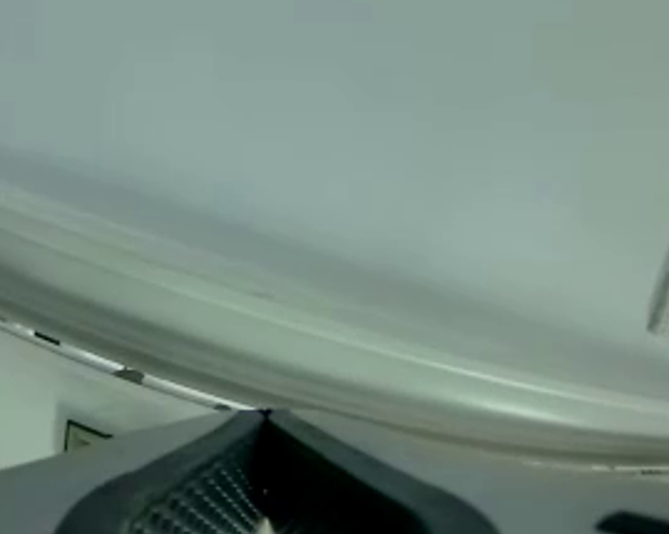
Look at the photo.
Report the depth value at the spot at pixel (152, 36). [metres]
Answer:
0.258 m
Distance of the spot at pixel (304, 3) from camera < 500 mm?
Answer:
yes
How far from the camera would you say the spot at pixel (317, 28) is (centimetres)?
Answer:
28.4 cm
